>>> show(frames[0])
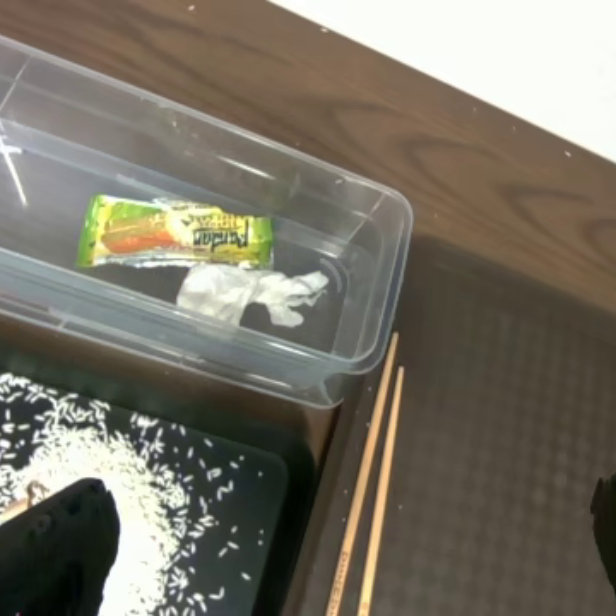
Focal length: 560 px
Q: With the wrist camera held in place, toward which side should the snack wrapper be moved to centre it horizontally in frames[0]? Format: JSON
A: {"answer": "right"}
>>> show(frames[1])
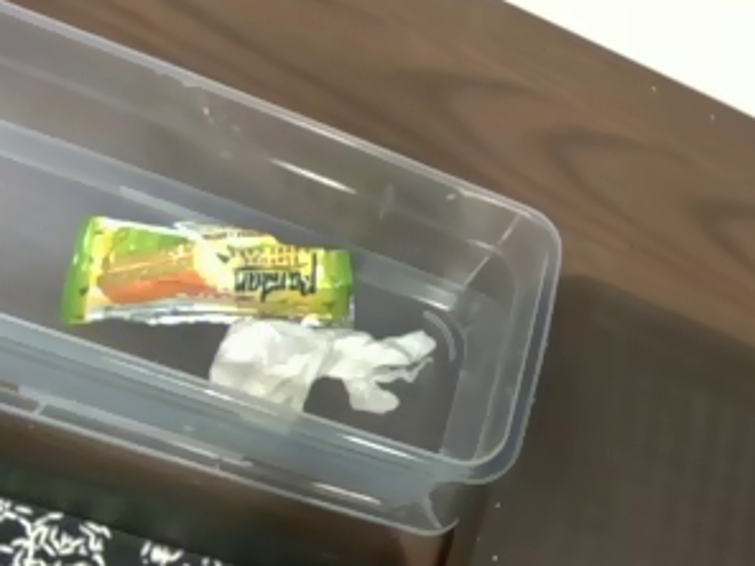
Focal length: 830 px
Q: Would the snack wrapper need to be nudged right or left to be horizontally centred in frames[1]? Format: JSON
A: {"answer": "right"}
